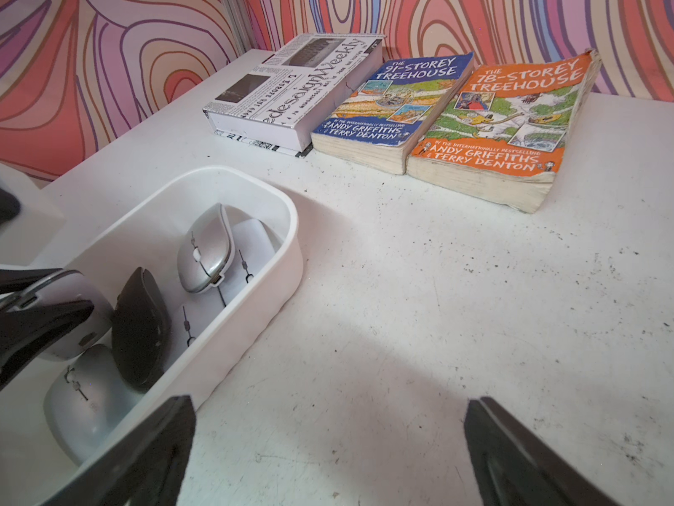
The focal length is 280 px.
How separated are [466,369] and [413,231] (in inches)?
4.85

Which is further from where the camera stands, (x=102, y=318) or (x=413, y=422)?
(x=102, y=318)

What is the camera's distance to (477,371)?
0.651ft

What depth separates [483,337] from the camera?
0.211m

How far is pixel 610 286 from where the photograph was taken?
0.706ft

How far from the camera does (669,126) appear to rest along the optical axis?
29.6cm

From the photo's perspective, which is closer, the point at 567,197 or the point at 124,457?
the point at 124,457

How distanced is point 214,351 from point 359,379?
0.105 meters

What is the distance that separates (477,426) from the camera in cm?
8.5

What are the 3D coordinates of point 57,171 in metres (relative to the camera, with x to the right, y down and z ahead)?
(-0.506, -0.137, 0.507)

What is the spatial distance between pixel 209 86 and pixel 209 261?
19.50 inches

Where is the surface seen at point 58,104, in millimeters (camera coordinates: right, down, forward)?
(-476, -237, 478)

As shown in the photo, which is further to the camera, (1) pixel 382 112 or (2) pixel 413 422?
(1) pixel 382 112

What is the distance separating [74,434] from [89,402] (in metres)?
0.022

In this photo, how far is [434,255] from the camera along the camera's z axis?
0.257 meters

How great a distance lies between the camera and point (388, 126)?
1.074 feet

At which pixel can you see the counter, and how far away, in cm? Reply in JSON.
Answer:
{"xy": [469, 306], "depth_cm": 22.5}

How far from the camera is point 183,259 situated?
9.71 inches
